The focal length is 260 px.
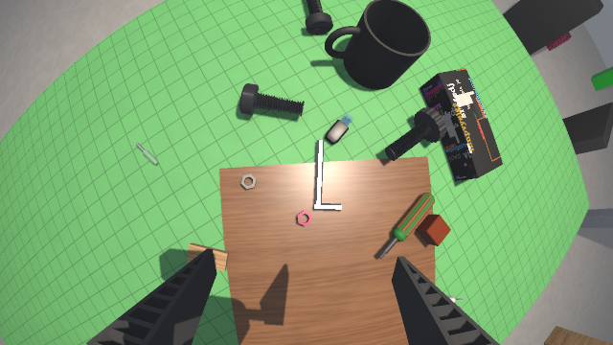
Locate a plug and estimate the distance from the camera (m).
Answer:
(338, 129), 0.321 m

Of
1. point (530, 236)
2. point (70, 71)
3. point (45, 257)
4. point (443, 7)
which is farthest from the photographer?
point (443, 7)

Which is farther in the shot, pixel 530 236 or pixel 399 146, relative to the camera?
pixel 530 236

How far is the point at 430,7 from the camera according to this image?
38.7 cm

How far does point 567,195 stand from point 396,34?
535 mm

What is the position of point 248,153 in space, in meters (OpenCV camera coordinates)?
(-0.071, -0.023, 0.316)

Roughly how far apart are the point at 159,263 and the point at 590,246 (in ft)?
9.307

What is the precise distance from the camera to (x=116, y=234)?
28.1 cm

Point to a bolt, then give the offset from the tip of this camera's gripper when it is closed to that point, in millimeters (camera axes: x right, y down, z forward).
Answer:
(265, 102), offset (-47, -128, 182)

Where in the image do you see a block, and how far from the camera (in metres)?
(218, 255), 0.283 metres

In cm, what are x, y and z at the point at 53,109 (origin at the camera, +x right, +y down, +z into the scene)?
(-41.5, -10.3, 28.2)

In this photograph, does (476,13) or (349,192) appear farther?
(476,13)

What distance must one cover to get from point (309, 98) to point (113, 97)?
0.936 ft

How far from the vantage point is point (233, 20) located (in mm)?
335

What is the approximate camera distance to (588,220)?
3.041 ft

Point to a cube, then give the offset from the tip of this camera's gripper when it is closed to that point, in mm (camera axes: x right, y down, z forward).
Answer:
(433, 229), offset (161, 27, 183)

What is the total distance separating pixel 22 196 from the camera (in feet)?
0.843

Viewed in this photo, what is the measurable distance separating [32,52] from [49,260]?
173.0 cm

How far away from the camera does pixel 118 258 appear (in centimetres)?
27.7

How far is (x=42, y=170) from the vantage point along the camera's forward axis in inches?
10.62

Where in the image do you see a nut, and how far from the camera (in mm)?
(306, 222), 303 mm

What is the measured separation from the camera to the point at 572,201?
39.2 cm

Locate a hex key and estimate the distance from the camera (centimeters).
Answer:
[319,182], 31.2 centimeters
